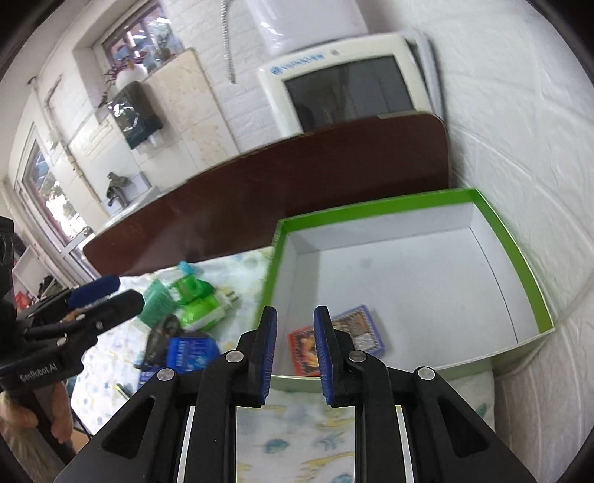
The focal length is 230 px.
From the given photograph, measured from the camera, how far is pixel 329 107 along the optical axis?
0.825ft

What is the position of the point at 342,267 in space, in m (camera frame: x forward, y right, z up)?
(0.304, 0.063, -0.018)

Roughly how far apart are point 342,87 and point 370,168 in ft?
0.38

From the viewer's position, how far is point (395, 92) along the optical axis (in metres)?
0.23

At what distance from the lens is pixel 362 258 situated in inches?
11.84

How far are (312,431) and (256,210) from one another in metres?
0.28

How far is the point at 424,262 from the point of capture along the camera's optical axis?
258 millimetres

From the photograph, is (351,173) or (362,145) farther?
(351,173)

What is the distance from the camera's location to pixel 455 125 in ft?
0.70

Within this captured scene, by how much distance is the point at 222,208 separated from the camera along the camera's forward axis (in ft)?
1.04

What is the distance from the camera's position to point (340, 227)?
0.990 feet

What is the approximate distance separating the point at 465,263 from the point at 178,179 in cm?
99.8

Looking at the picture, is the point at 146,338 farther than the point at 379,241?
Yes

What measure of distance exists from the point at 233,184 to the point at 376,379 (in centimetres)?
28.4

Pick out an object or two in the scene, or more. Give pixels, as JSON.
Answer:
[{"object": "green-rimmed box", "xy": [512, 253]}, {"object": "card pack", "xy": [356, 334]}]

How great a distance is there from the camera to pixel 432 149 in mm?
226

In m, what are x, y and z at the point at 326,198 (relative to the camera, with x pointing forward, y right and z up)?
(0.293, 0.042, 0.073)

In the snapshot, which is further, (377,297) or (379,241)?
(379,241)
